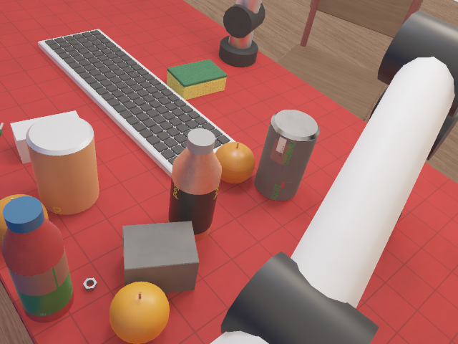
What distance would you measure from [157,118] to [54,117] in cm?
20.2

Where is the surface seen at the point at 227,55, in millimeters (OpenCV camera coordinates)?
(-2, -240, 854)

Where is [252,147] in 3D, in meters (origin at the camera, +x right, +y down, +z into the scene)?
(0.039, -0.041, 0.687)

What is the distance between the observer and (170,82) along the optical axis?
76.5 centimetres

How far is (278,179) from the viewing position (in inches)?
22.54

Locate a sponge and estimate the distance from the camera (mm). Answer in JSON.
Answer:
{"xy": [196, 79], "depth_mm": 746}

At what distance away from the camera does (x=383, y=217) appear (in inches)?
12.02

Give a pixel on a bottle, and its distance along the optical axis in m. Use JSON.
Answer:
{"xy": [36, 261], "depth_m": 0.360}

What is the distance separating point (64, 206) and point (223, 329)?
0.312 metres

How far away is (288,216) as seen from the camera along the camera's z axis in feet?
1.928

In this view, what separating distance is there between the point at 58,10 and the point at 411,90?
2.757 feet

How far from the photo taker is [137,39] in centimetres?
88.8

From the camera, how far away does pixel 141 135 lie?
644mm

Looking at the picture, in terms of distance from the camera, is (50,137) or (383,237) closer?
(383,237)

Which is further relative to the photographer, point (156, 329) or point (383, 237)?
point (156, 329)

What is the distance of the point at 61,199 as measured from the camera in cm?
50.7

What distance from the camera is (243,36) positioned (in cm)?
82.0

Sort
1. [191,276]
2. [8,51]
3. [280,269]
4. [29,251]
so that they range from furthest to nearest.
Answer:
[8,51] → [191,276] → [29,251] → [280,269]

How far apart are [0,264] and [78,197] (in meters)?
0.112
